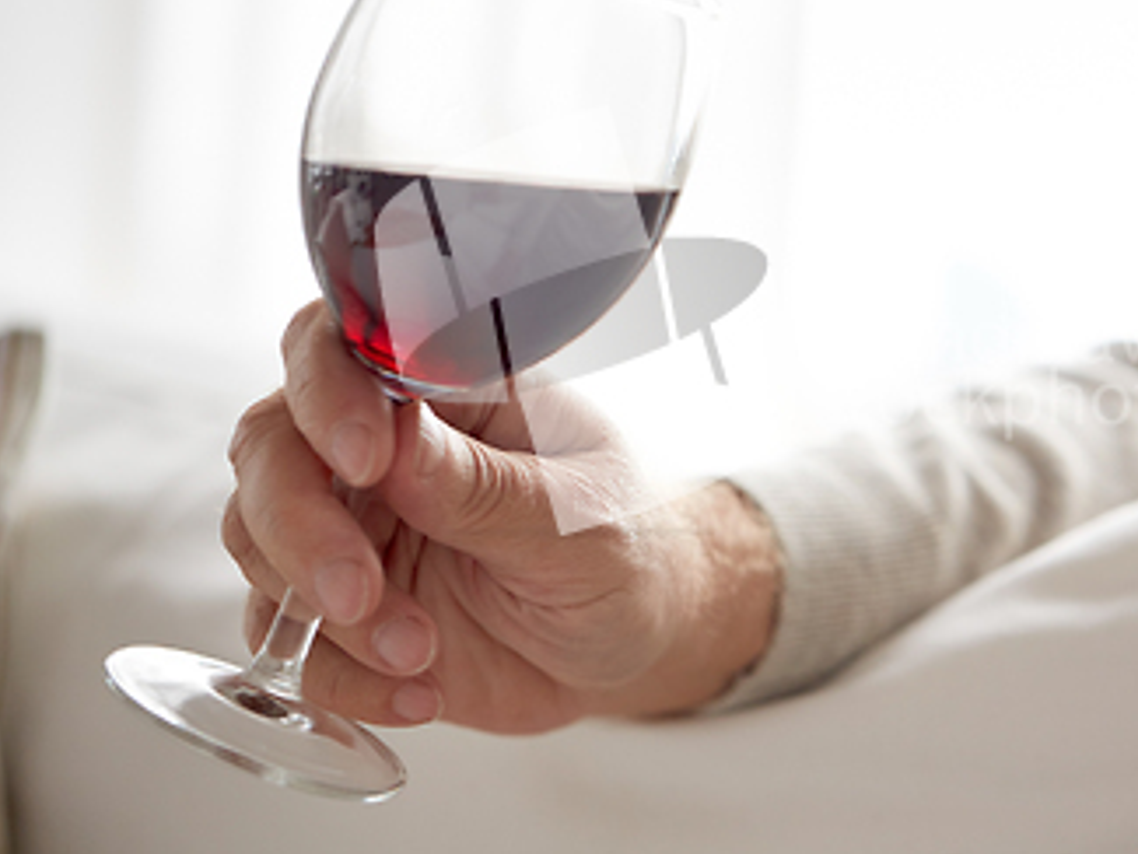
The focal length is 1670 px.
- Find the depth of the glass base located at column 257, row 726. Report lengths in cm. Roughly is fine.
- About 39 centimeters.
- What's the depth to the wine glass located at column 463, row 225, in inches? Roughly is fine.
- About 14 inches.
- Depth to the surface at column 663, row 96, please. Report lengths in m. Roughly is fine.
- About 0.38 meters.
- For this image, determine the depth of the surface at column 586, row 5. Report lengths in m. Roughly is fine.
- About 0.37 meters.
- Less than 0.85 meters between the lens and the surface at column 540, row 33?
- Yes.
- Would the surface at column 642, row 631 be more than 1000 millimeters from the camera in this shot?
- No.
